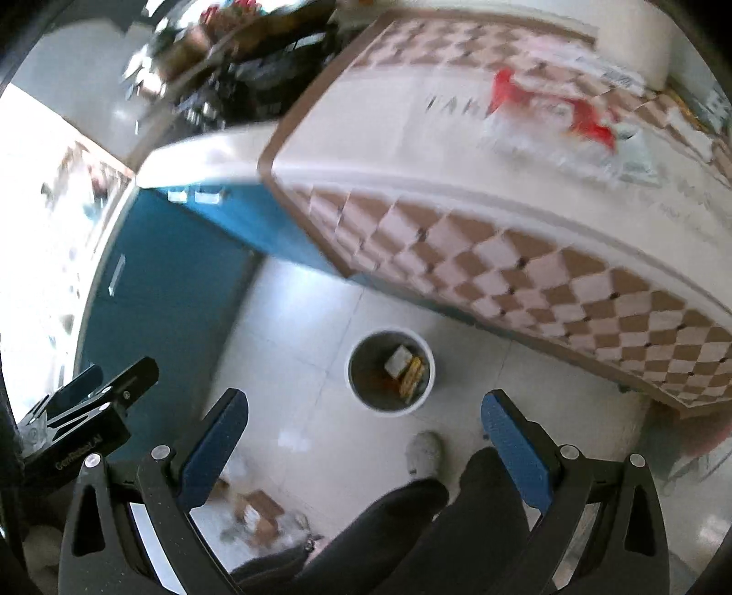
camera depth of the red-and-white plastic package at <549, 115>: 7.7 in
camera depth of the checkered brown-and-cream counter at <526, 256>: 9.7 in
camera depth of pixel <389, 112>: 10.6 in
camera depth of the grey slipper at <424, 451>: 31.5 in
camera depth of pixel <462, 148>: 8.8 in
